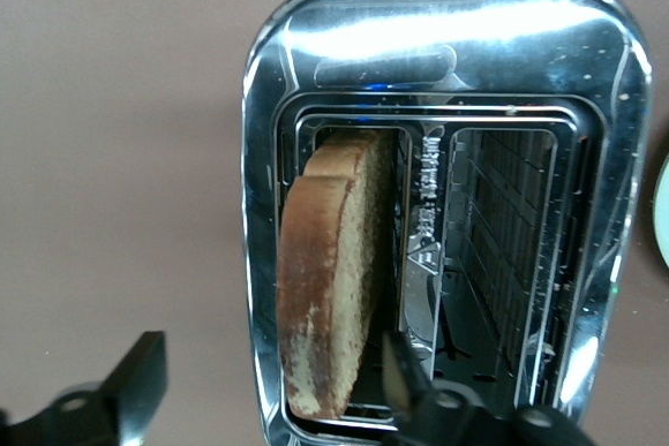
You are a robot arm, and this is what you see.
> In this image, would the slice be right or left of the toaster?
left
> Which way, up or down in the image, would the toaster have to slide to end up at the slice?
down
